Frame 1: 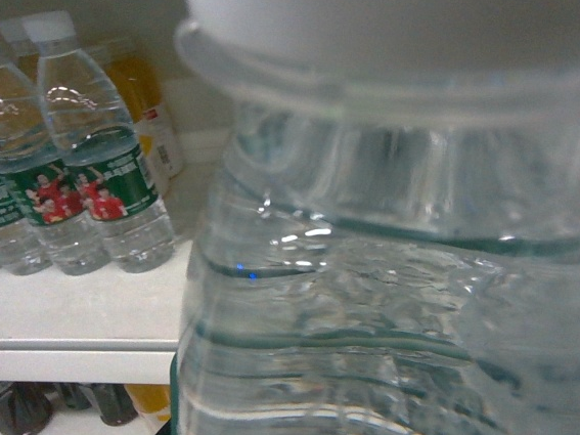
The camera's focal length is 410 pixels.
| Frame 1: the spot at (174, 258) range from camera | 41.9 cm |
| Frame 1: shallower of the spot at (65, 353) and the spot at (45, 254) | the spot at (65, 353) |
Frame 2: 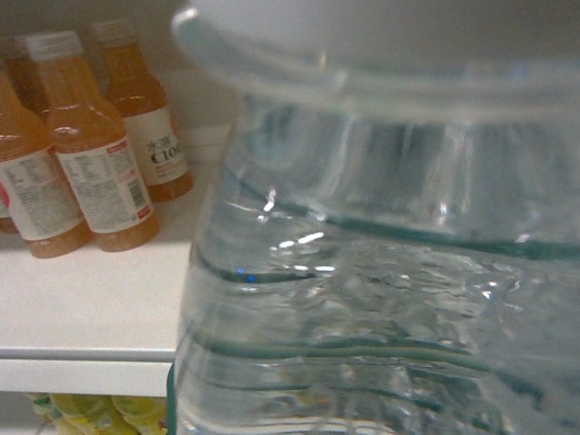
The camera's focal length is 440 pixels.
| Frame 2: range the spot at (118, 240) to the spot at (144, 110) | 14.5 cm |
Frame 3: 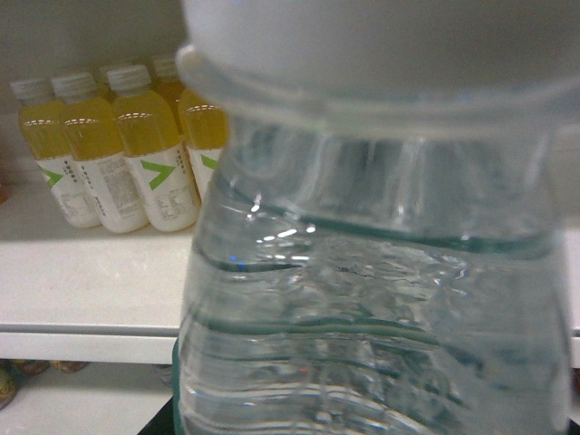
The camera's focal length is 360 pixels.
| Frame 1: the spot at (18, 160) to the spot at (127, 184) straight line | 8.9 cm |
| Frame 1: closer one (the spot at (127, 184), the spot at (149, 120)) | the spot at (127, 184) |
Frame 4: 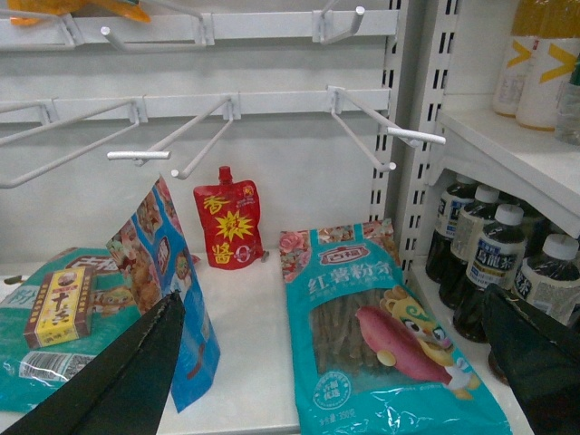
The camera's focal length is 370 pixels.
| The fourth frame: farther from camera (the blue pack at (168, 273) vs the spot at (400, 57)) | the spot at (400, 57) |
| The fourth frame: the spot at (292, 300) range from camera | 52.0 cm |
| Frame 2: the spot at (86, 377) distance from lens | 33.0 cm |
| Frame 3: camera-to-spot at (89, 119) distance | 38.3 cm |
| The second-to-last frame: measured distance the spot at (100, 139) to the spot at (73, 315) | 18.3 cm |
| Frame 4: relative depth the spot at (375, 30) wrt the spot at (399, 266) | -8.4 cm |
